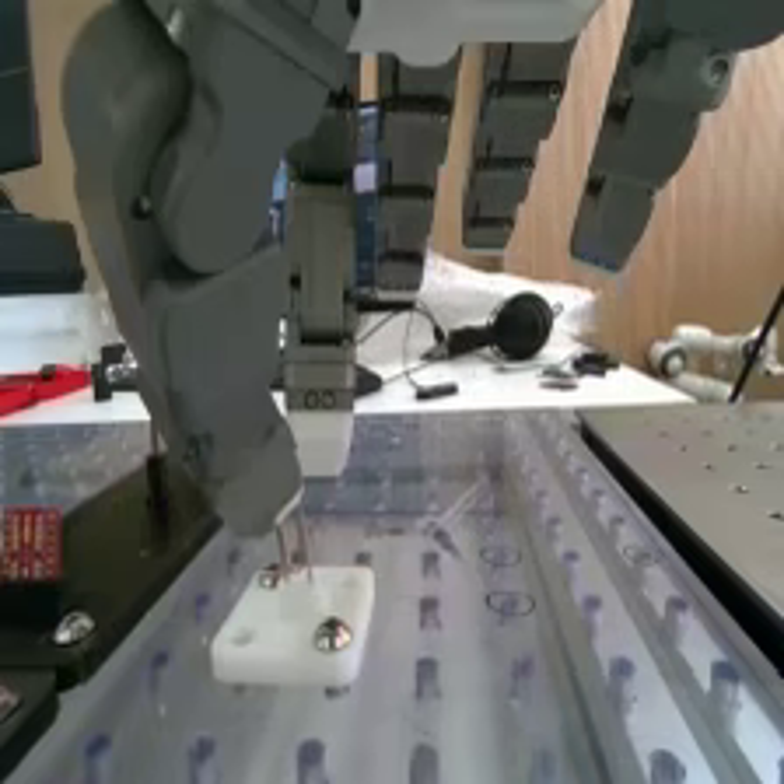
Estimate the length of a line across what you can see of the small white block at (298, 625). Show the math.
Physical size ≈ 4.0 cm
Edges: (226, 622), (366, 628)
Apparent size = √((366 - 226)² + (628 - 622)²) = 140 px
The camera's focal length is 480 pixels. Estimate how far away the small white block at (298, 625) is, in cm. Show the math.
Depth = focal length · physical size / apparent size = 480 · 4.0 / 140 = 13.7 cm
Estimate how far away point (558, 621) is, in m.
0.140
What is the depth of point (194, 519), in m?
0.199
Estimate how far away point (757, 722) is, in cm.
10.6
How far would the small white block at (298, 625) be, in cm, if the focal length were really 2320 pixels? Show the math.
Depth = focal length · physical size / apparent size = 2320 · 4.0 / 140 = 66.3 cm
